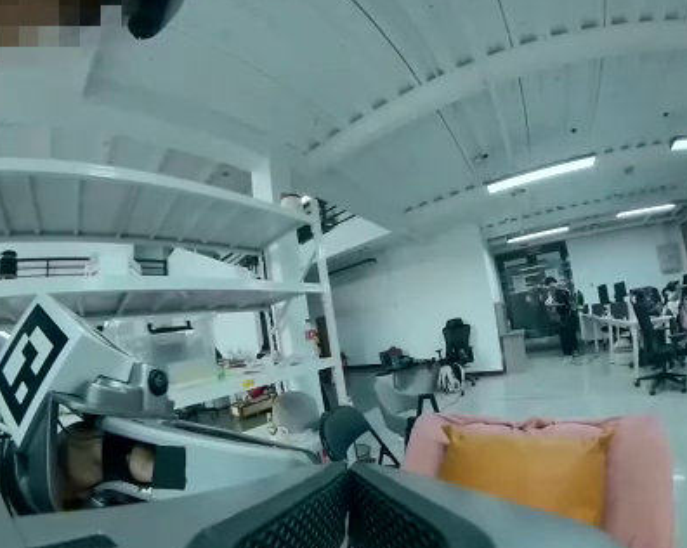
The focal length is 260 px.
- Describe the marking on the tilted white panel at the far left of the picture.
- It has a bold black-and-white square marker pattern, like a printed fiducial tag.
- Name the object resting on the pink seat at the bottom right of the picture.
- An orange cushion
- How far off is pixel column 351, row 269 from whoever took this picture? A rough figure will do. Use a full sentence.
- Pixel column 351, row 269 lies at roughly 570 cm from the camera.
- Pixel column 429, row 330 — depth? A rough figure will do. Use a full sentence.
- The camera is separated from pixel column 429, row 330 by 470 cm.
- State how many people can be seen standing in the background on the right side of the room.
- One
- Give me the direct distance from pixel column 538, row 316 to the cushion at column 533, row 470. A rough figure will do. Use a full sentence.
- The distance from pixel column 538, row 316 to the cushion at column 533, row 470 is 565 cm.
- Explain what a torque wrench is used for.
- It tightens a bolt or nut to a specific, set amount of torque.
